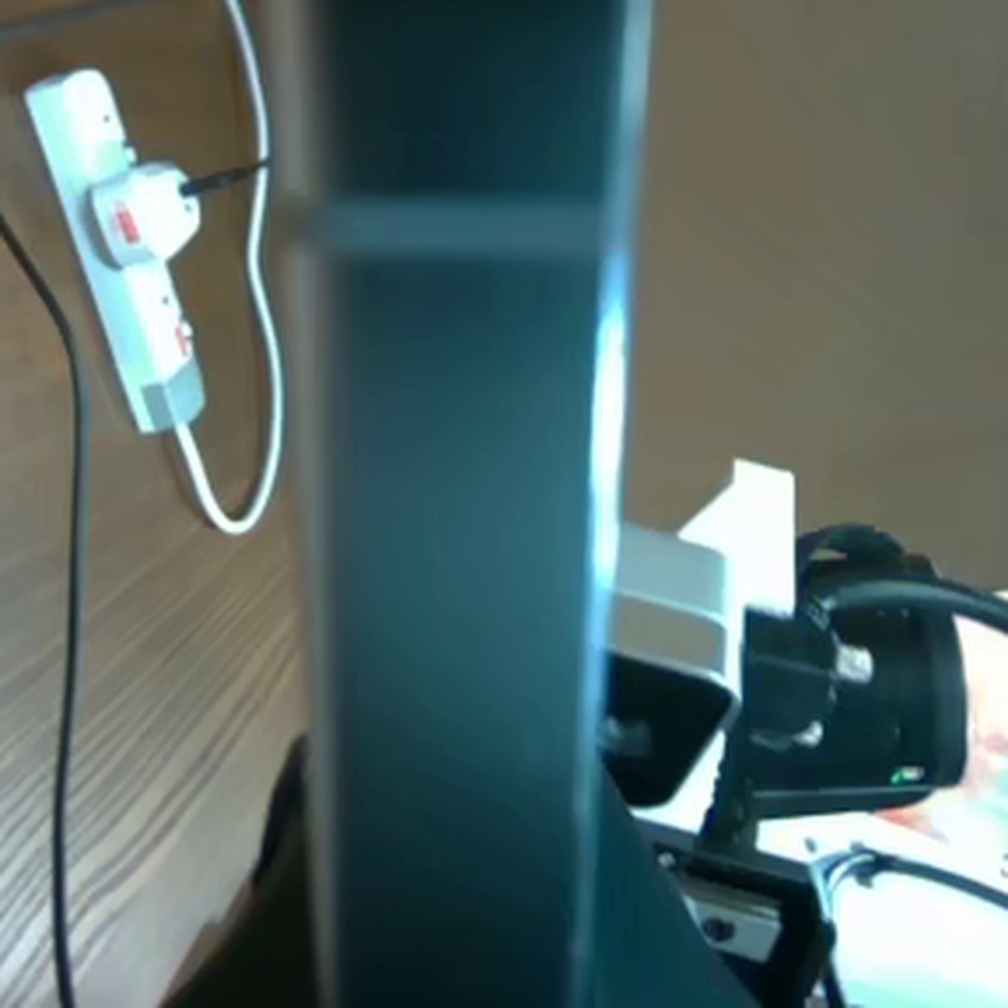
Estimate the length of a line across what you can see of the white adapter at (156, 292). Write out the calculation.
True size ≈ 20.4 cm
Opposite edges: (85, 71), (196, 413)
Size in pixels = √((196 − 85)² + (413 − 71)²) = 360 px
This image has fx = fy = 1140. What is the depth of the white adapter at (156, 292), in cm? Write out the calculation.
Depth = focal length × true size ÷ size in pixels = 1140 × 20.4 ÷ 360 = 64.6 cm
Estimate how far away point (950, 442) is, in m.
0.967
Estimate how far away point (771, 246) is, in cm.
95.4
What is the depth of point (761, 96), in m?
0.932
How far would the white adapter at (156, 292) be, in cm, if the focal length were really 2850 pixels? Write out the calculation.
Depth = focal length × true size ÷ size in pixels = 2850 × 20.4 ÷ 360 = 161.5 cm
